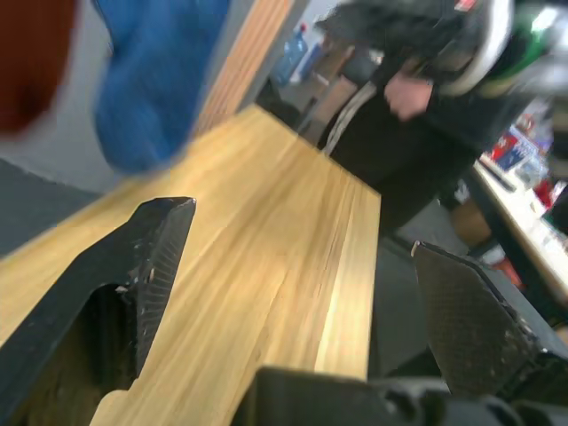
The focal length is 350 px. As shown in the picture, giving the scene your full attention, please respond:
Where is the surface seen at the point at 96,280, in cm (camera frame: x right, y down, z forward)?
(-3.3, 1.2, 6.1)

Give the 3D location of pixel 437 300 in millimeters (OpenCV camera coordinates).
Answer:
(41, 25, 94)

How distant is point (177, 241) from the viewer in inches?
3.50

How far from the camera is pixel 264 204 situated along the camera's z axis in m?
0.385

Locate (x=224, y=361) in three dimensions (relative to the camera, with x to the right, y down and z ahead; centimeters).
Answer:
(-4.1, 10.4, 23.8)

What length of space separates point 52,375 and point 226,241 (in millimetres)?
263

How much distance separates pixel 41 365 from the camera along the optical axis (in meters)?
0.051

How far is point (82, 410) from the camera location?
0.201 feet

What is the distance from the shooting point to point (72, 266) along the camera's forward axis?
6.4cm

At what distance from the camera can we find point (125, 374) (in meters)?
0.069

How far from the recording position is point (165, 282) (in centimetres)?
8.1

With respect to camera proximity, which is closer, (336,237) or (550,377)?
(550,377)

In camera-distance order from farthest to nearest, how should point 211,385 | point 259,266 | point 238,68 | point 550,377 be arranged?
point 238,68 > point 259,266 > point 211,385 > point 550,377

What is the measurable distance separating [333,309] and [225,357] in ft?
0.368

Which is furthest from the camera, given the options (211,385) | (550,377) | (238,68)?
(238,68)

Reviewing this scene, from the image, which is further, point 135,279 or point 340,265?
point 340,265

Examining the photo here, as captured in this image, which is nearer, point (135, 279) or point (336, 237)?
point (135, 279)

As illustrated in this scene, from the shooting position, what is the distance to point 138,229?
0.074 m

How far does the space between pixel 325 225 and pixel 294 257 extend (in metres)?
0.076

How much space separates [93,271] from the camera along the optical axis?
0.206 ft

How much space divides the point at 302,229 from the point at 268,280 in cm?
8.9

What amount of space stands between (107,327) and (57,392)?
12mm

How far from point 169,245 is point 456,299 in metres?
0.069
